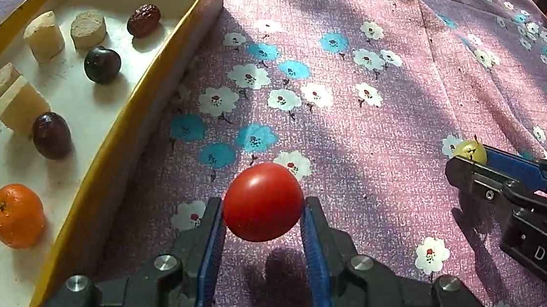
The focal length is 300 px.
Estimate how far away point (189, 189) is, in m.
0.156
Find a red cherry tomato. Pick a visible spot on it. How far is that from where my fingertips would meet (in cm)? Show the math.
Where the fingertips would meet: pixel (261, 206), depth ~ 13.1 cm
Red cherry tomato: pixel (264, 198), depth ~ 10.1 cm
Forward = object depth - fingertip depth = 10.1 - 13.1 = -3.0 cm
Right of the fingertips ~ 0.1 cm
Down from the fingertips ~ -1.1 cm
Distance = sqrt(forward**2 + right**2 + down**2) = sqrt((-3.0)**2 + 0.1**2 + (-1.1)**2) = 3.2 cm
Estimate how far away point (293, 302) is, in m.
0.130
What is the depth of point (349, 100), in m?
0.197
